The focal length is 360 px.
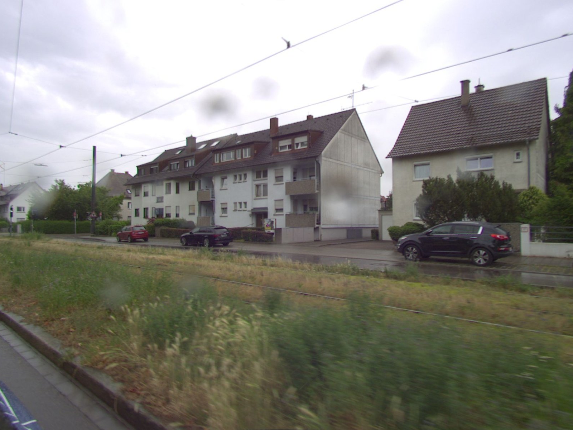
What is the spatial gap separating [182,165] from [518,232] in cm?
3562

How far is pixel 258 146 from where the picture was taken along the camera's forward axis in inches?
1415

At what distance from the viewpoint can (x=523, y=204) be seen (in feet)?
60.9

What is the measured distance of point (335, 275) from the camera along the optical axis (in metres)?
11.5

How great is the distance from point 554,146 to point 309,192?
57.4ft

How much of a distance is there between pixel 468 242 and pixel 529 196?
24.7 feet

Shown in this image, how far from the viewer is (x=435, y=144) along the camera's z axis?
24.4m

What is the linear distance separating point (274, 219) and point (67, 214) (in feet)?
142

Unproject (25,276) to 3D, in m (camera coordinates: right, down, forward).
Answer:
(-6.45, 1.47, 8.77)

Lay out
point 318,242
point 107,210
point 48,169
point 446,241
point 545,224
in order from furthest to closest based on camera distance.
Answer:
point 107,210, point 48,169, point 318,242, point 545,224, point 446,241

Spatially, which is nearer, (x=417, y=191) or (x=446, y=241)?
(x=446, y=241)

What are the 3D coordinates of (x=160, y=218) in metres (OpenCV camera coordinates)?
(-15.92, 0.44, 44.88)

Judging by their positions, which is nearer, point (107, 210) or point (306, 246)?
point (306, 246)

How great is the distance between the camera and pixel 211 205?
134ft

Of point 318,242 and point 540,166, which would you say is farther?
point 318,242

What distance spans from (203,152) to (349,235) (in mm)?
23161

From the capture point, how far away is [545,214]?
16.2m

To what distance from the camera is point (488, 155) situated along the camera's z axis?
71.4 feet

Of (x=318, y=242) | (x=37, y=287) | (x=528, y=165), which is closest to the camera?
(x=37, y=287)

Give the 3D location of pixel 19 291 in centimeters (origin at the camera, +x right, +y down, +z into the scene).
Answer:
(-525, 146, 696)

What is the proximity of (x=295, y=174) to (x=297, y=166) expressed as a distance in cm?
91

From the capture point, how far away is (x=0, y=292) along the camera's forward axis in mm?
7041

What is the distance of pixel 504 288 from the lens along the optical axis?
8.55 metres
